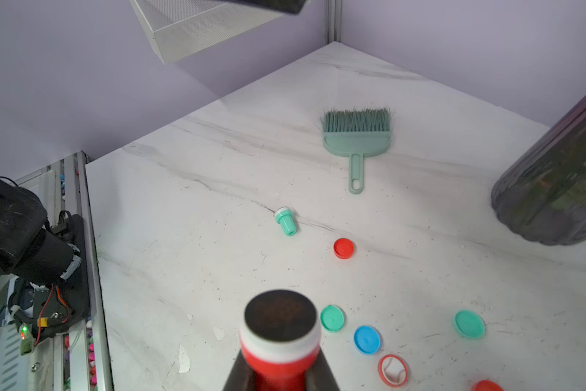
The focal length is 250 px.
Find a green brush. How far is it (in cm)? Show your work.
Pixel: (356, 131)
Edges: (331, 153), (386, 150)
Apparent size = sqrt((386 - 331)^2 + (153 - 150)^2) = 55 px
True size: about 9.2 cm
Distance from the camera = focal length * true size / apparent size = 250 * 9.2 / 55 = 41.8 cm
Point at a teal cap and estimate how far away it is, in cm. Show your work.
Pixel: (469, 324)
Edges: (466, 337), (473, 311)
Apparent size = sqrt((473 - 466)^2 + (337 - 311)^2) = 27 px
True size: about 2.7 cm
Distance from the camera = focal length * true size / apparent size = 250 * 2.7 / 27 = 25.0 cm
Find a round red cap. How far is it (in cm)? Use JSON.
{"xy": [344, 247], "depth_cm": 33.2}
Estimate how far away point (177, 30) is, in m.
0.409
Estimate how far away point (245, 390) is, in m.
0.071
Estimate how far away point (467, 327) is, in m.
0.259
